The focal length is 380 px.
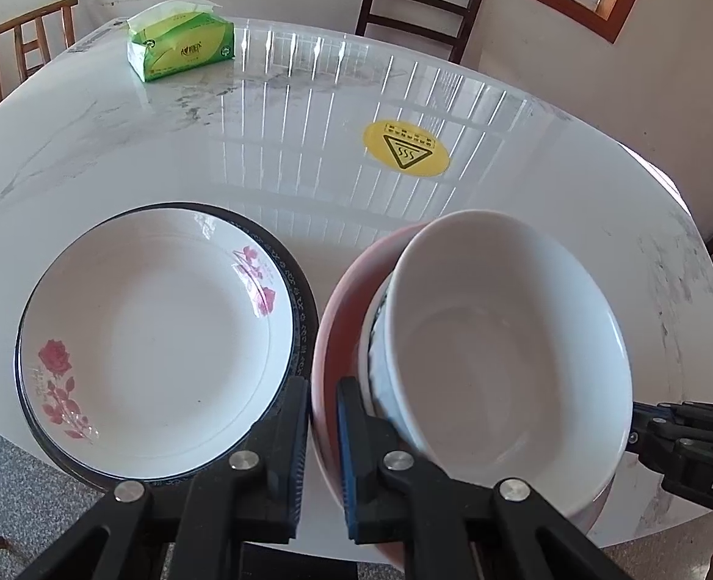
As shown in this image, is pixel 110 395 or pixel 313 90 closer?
pixel 110 395

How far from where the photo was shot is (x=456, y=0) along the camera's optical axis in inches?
33.94

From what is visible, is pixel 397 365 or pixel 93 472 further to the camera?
pixel 93 472

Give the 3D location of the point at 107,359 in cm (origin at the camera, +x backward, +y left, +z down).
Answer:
(-19.1, 15.2, 4.4)

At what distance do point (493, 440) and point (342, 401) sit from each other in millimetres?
82

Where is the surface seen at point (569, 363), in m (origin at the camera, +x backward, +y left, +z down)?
(-0.150, -0.099, 0.033)

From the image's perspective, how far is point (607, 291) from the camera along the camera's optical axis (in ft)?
1.135

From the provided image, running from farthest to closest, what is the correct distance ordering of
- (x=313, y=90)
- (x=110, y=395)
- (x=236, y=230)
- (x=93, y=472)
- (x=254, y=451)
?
(x=313, y=90) > (x=236, y=230) > (x=110, y=395) > (x=93, y=472) > (x=254, y=451)

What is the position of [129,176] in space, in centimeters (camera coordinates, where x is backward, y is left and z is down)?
(-28.5, 20.5, -10.4)

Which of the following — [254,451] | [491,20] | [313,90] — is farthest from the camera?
[491,20]

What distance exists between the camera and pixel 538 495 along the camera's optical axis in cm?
6.5

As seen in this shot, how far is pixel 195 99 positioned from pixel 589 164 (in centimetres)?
58.3

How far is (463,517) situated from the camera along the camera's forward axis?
0.204 feet

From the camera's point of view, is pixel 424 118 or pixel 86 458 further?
pixel 424 118

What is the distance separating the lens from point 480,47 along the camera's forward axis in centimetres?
98.8

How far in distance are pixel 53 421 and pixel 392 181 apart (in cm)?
33.4

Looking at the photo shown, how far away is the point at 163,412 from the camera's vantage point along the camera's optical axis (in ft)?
0.603

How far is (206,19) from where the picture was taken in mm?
365

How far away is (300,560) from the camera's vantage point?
0.273 meters

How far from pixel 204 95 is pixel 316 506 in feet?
1.406

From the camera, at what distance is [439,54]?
40.11 inches

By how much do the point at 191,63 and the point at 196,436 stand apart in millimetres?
447

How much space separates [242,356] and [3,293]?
21.8 cm
